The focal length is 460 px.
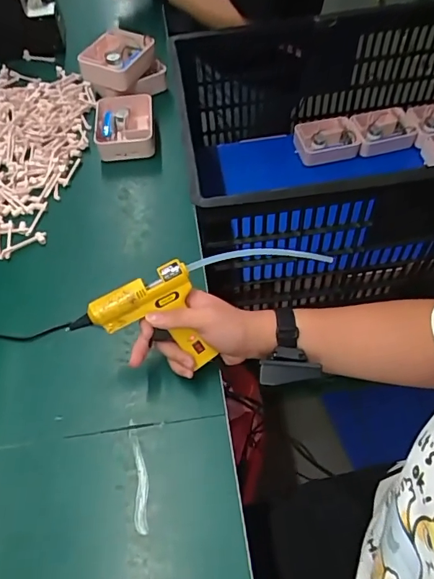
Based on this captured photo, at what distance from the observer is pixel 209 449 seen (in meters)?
0.519

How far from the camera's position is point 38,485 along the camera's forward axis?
524 mm

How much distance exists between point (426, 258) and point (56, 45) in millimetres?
882

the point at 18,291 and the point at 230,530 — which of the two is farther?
the point at 18,291

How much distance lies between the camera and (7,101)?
88.8cm

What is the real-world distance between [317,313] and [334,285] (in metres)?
0.334

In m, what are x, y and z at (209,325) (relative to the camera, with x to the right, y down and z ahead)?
(-0.008, 0.040, 0.501)

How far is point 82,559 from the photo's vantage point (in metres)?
0.509

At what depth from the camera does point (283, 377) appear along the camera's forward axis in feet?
1.690

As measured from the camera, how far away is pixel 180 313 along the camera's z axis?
50.5 cm

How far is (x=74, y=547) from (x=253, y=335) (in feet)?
1.019

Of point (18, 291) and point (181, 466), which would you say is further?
point (18, 291)

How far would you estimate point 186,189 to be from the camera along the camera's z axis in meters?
0.702

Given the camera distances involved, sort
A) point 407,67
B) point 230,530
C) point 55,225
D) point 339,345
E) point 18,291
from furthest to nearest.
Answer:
1. point 407,67
2. point 55,225
3. point 18,291
4. point 339,345
5. point 230,530

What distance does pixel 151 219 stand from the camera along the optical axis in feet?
2.357

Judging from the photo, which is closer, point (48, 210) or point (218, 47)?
point (48, 210)

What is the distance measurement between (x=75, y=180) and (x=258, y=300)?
0.386m

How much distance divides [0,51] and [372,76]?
0.806m

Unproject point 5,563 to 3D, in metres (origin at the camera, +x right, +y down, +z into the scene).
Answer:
(-0.225, 0.292, 0.489)

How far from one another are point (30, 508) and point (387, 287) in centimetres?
70.2

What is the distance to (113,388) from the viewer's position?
0.568 meters

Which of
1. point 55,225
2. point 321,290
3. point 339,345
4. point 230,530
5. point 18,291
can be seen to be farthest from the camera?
point 321,290

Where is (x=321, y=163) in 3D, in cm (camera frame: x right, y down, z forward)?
(22.7, -27.3, 99.8)
